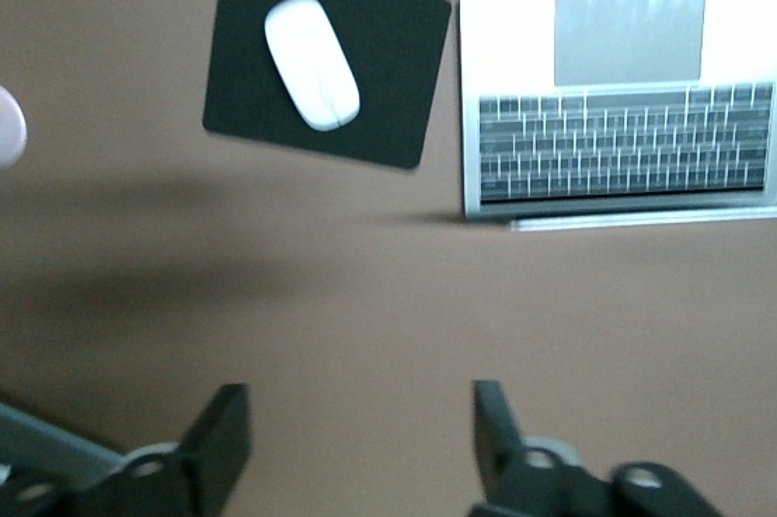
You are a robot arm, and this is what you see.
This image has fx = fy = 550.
1. Would 'it's to the right of the white mouse' be a correct hint for locating the laptop in this photo? Format: JSON
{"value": "yes"}
2. Suppose a caption reads 'the laptop appears on the right side of the white mouse'. Is the caption in error? Format: JSON
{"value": "no"}
